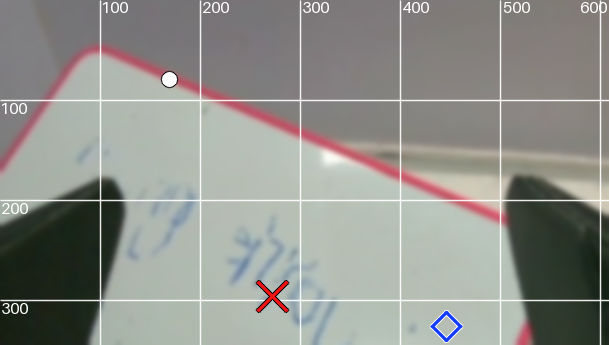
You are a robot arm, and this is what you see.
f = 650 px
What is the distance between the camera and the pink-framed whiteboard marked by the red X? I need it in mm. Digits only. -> 436
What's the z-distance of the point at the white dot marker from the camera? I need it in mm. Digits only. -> 522
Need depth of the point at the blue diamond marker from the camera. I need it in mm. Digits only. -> 397
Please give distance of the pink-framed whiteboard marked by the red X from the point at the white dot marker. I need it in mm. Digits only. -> 197
